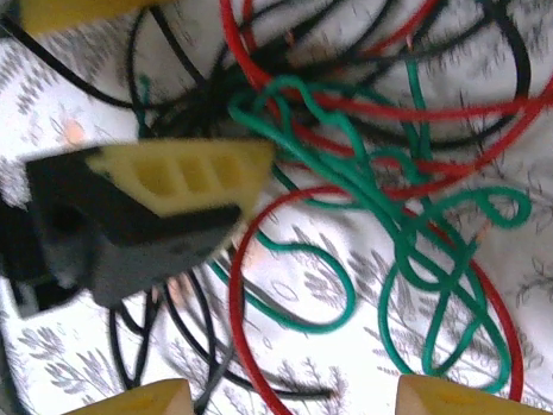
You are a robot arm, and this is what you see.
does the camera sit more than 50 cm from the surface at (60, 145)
No.

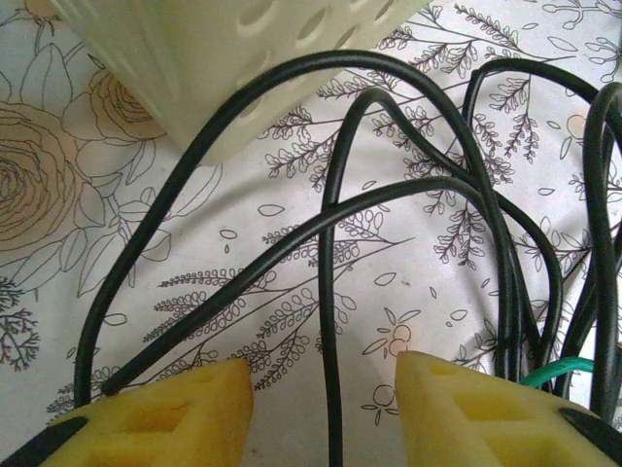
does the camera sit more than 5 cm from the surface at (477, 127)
Yes.

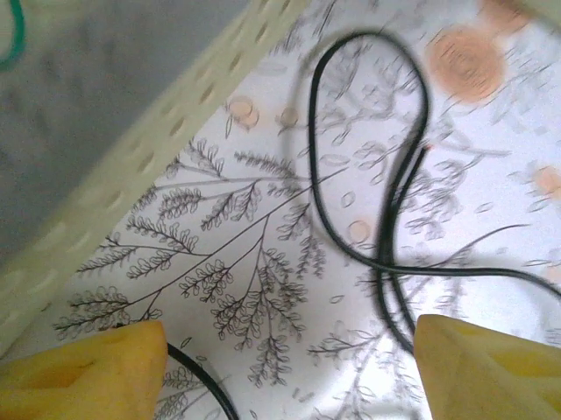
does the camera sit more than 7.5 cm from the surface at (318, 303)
Yes.

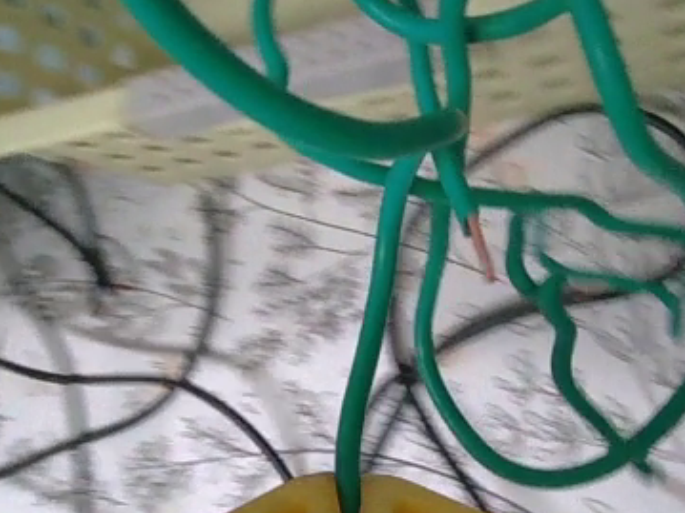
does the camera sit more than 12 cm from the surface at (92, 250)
Yes.

